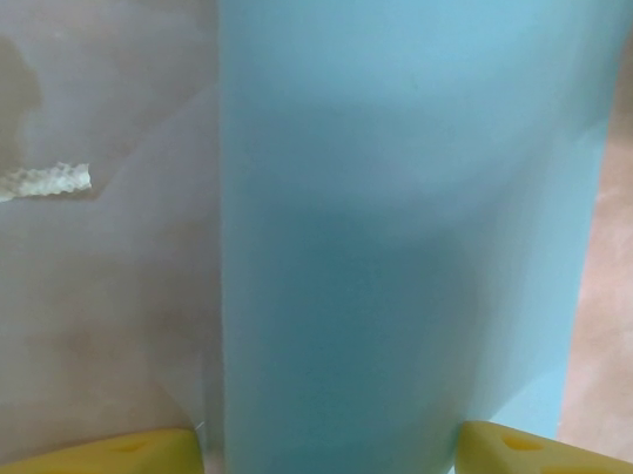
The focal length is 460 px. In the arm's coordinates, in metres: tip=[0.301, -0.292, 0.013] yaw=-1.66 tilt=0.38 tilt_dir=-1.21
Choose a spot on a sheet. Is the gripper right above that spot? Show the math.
Sheet: at (409, 222)
Going straight down, the gripper lands at: (322, 440)
Gap right in the picture ≈ 0.016 m
Gap up in the picture ≈ 0.045 m
Picture right, in the arm's axes = (cos(yaw), sin(yaw)) = (cos(-1.66), sin(-1.66)) = (-0.089, -0.996)
Picture up, in the arm's axes = (-sin(yaw), cos(yaw)) = (0.996, -0.089)
Move = gap right · picture right + gap up · picture up = 0.016 · (-0.089, -0.996) + 0.045 · (0.996, -0.089) = (0.043, -0.020) m
New position = tip + move = (0.301, -0.292) + (0.043, -0.020) = (0.344, -0.312) m
Length of the move = √(0.043² + (-0.020)²) = 0.047 m
Lined up (within 0.02 m)? 0.047 ≥ 0.02, so no
